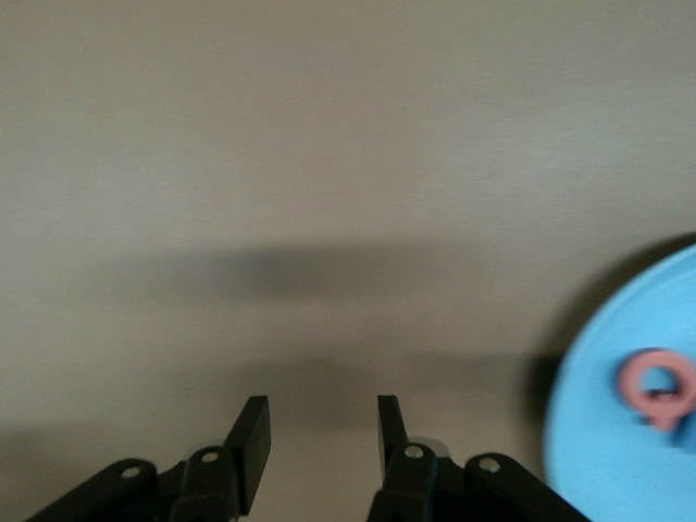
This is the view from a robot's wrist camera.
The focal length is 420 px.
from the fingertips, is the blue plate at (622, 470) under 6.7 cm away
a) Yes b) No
b)
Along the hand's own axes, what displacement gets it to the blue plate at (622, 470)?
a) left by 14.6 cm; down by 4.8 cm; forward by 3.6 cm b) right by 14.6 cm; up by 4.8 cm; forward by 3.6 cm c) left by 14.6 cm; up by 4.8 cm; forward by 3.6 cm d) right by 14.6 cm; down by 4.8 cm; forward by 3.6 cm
d)
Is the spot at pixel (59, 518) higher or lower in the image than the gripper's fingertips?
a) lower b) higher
a)
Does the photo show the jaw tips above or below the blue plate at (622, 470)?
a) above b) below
a)
